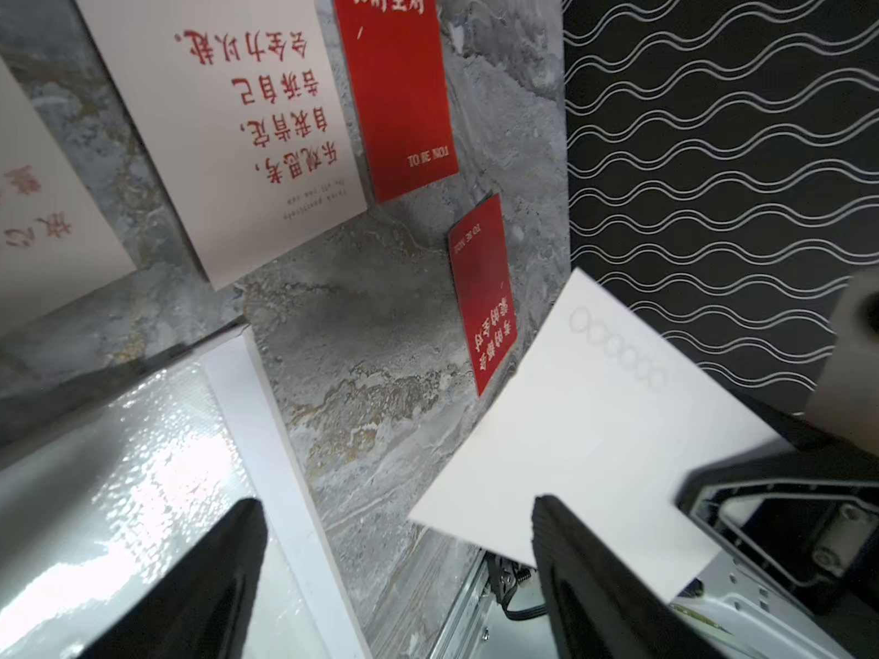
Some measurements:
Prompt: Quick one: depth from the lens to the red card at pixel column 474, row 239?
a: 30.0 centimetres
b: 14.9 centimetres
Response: a

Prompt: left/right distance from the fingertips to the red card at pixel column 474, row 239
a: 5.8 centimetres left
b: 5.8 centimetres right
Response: b

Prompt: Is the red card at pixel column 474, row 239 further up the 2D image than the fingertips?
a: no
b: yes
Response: b

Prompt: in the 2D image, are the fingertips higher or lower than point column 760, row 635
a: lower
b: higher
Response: b

